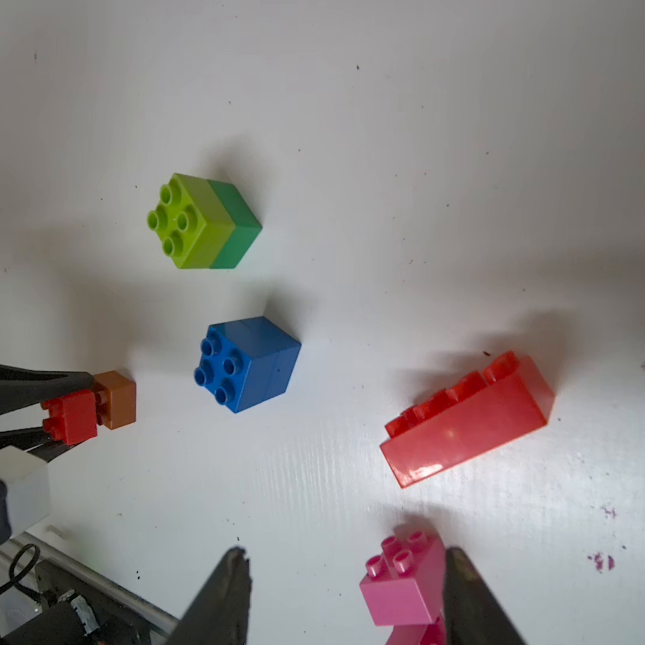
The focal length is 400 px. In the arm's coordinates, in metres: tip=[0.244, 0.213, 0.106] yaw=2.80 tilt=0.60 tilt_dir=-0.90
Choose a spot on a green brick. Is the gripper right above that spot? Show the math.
Green brick: at (226, 192)
Where the gripper would land: (437, 467)
Error right in the image ≈ -0.126 m
Error up in the image ≈ 0.108 m
Image right, in the arm's axes = (cos(yaw), sin(yaw)) = (cos(2.80), sin(2.80)) = (-0.942, 0.335)
Image up, in the arm's axes = (-sin(yaw), cos(yaw)) = (-0.335, -0.942)
Move = error right * image right + error up * image up = -0.126 * (-0.942, 0.335) + 0.108 * (-0.335, -0.942) = (0.083, -0.144) m
Target = tip + move = (0.244, 0.213) + (0.083, -0.144) = (0.327, 0.069) m
Length of the move = sqrt(0.083^2 + (-0.144)^2) = 0.166 m
Lined up (within 0.02 m)? 0.166 >= 0.02, so no
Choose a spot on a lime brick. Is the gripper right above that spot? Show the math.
Lime brick: at (191, 222)
Where the gripper would land: (437, 467)
Error right in the image ≈ -0.121 m
Error up in the image ≈ 0.090 m
Image right, in the arm's axes = (cos(yaw), sin(yaw)) = (cos(2.80), sin(2.80)) = (-0.942, 0.335)
Image up, in the arm's axes = (-sin(yaw), cos(yaw)) = (-0.335, -0.942)
Move = error right * image right + error up * image up = -0.121 * (-0.942, 0.335) + 0.090 * (-0.335, -0.942) = (0.084, -0.125) m
Target = tip + move = (0.244, 0.213) + (0.084, -0.125) = (0.328, 0.088) m
Length of the move = sqrt(0.084^2 + (-0.125)^2) = 0.151 m
Lined up (within 0.02 m)? 0.151 >= 0.02, so no
